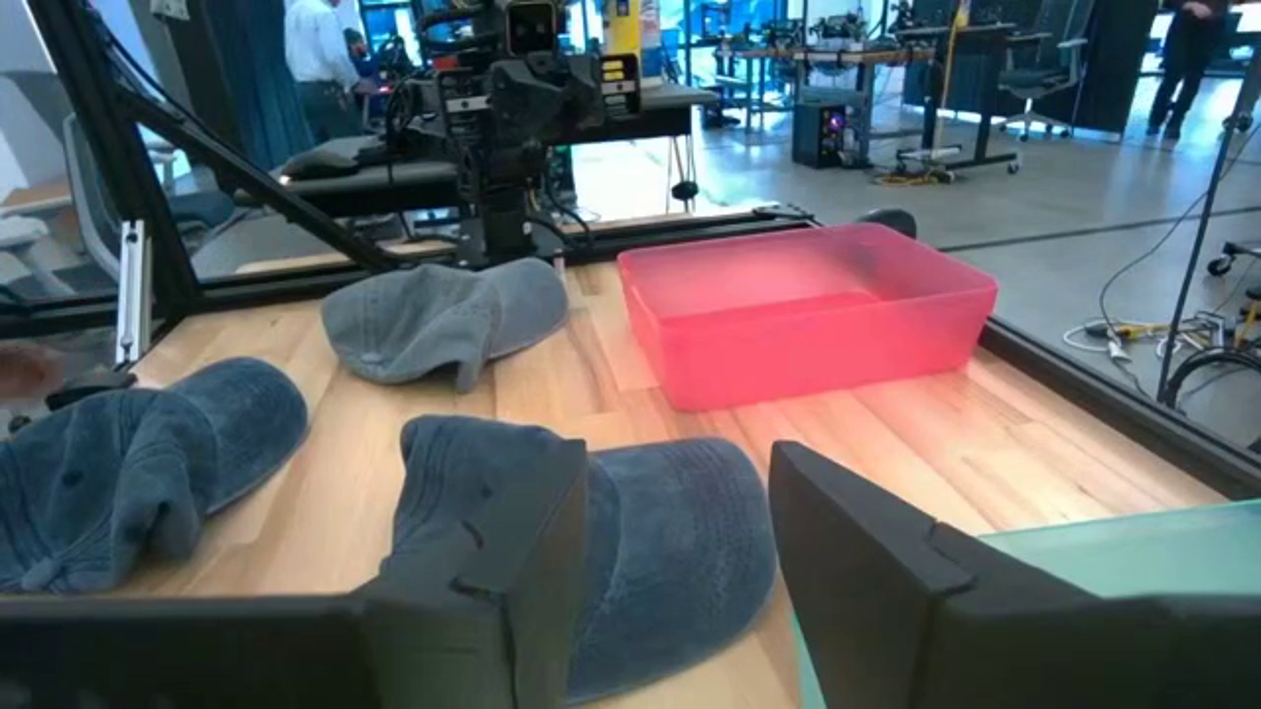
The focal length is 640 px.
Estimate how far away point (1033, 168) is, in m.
4.039
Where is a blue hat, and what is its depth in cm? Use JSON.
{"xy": [132, 463], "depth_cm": 32.7}
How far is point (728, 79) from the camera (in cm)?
449.9
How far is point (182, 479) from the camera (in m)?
0.333
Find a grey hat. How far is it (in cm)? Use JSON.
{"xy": [422, 318], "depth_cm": 52.7}
